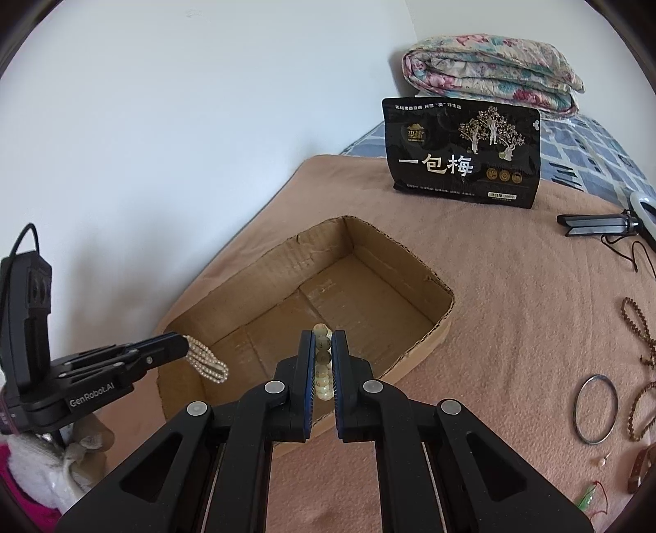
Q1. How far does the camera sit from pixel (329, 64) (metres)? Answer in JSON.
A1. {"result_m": 0.502}

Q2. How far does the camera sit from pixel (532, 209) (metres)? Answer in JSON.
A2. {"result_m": 0.273}

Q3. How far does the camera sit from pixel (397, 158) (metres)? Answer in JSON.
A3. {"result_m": 0.338}

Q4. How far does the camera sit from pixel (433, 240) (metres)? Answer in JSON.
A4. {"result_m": 0.296}

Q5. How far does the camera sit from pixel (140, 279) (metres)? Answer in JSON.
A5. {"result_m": 0.326}

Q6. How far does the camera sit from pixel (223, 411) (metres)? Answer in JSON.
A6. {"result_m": 0.066}

